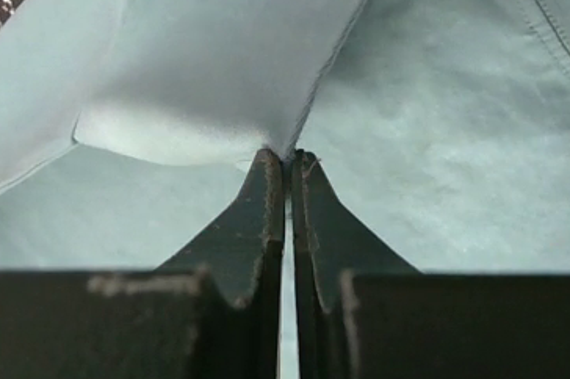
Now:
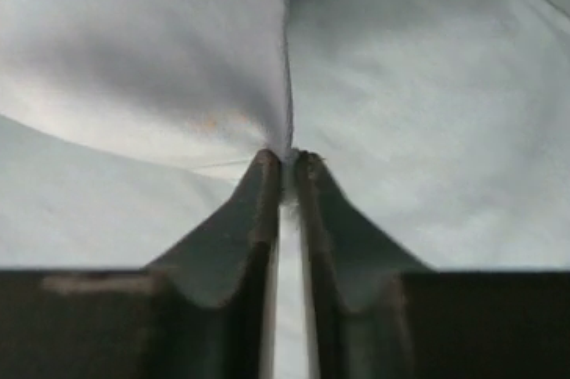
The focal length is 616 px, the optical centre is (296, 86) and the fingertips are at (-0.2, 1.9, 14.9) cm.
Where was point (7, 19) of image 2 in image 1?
[110, 60]
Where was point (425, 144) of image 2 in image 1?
[503, 241]
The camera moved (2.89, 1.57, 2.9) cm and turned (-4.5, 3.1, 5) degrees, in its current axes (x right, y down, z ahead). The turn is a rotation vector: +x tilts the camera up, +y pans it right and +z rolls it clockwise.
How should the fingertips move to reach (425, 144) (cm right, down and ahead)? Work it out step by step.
Same point in image 1: (503, 241)
Lens distortion: small
With the camera's turn undone = (503, 241) rotated by (4.5, -3.1, -5) degrees = (474, 172)
Disparity in x = 474 - 425 = 49 px
Pixels from centre = 474 - 296 = 178 px
Depth = (focal length * move right - pixels from centre * move ahead) / disparity = (616 * 2.89 - 178 * 2.9) / 49 = (1780.24 - 516.2) / 49 = 1264.04 / 49 = 25.8 cm
Right of the camera = (x - centre x) * depth / focal length = (425 - 296) * 25.8 / 616 = 5.4 cm
Down from the camera = (y - centre y) * depth / focal length = (144 - 86) * 25.8 / 616 = 2.4 cm
From the fingertips = (right, down, depth) - fingertips = (5.4, 2.4, 25.8) - (-0.2, 1.9, 14.9) = (5.6, 0.5, 10.9) cm
Between the fingers? no
